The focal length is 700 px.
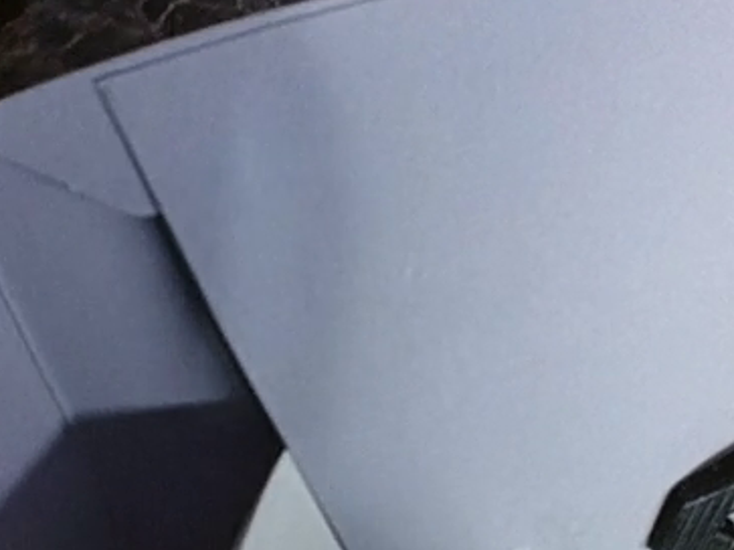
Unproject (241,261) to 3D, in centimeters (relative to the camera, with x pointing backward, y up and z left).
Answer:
(-6.7, 0.1, 1.2)

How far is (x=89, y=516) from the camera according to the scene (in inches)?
2.65

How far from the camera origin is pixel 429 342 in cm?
8.0

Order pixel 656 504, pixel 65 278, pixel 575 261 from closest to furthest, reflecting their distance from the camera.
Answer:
pixel 65 278 → pixel 575 261 → pixel 656 504

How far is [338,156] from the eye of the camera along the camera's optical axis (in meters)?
0.068

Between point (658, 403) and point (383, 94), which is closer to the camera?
point (383, 94)

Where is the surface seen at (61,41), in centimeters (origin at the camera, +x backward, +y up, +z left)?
(-7.7, 2.9, 3.7)

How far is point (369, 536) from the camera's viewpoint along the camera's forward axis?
0.085 meters

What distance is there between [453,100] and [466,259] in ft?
0.060

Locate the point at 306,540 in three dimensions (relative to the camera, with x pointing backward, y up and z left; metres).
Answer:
(-0.077, -0.031, 0.007)

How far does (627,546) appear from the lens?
0.114 meters

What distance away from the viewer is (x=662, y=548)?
11.7cm

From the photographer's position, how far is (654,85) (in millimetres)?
80

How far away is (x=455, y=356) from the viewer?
82mm

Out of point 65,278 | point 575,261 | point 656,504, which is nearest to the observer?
point 65,278

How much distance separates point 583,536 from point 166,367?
0.249ft

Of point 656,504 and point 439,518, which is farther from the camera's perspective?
point 656,504

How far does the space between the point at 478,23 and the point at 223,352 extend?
0.141ft

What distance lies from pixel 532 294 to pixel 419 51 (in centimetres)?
3.3

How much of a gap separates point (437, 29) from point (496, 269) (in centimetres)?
2.9

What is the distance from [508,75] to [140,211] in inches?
1.59

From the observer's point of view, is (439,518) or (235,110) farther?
(439,518)

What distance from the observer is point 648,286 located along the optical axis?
91mm
